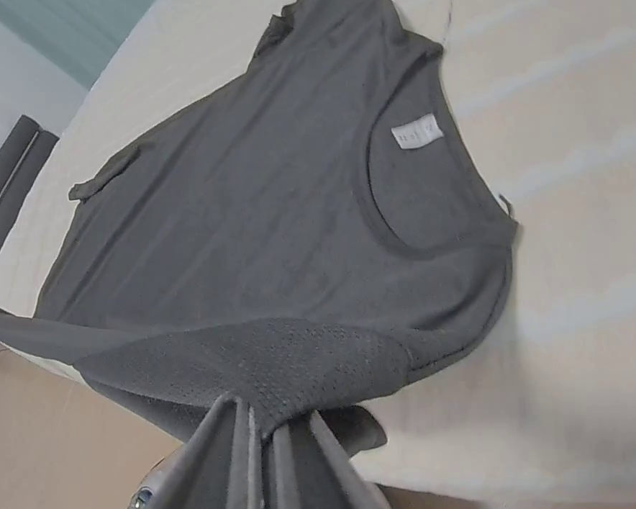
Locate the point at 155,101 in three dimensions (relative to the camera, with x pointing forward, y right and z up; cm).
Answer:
(59.8, -29.2, 27.6)

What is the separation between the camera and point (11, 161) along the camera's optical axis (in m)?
1.81

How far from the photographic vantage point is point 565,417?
5.93 inches

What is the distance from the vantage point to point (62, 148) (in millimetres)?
890

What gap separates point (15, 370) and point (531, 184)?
86.21 inches

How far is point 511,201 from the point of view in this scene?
0.20 meters

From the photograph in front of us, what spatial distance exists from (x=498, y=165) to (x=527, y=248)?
0.06 meters

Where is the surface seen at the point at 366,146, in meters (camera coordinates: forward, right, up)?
(0.270, 0.037, 0.079)

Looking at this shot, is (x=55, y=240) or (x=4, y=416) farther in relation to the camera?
(x=4, y=416)

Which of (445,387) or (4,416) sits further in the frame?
(4,416)

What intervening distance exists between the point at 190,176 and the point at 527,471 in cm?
38.8

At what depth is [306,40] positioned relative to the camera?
375 mm

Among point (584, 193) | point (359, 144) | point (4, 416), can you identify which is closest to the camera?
point (584, 193)

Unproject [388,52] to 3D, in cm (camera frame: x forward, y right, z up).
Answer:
(29.3, 6.6, 17.0)

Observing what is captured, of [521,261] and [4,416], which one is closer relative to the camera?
[521,261]

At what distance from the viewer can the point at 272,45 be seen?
0.42 metres

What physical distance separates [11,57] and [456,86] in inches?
110.42

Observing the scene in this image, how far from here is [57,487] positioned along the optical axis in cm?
98.5

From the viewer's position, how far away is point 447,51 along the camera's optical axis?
27.0 centimetres

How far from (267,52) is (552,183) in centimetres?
36.3

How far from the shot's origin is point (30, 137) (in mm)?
1886

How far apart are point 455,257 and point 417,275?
0.073 ft

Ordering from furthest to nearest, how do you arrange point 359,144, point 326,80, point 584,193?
point 326,80, point 359,144, point 584,193
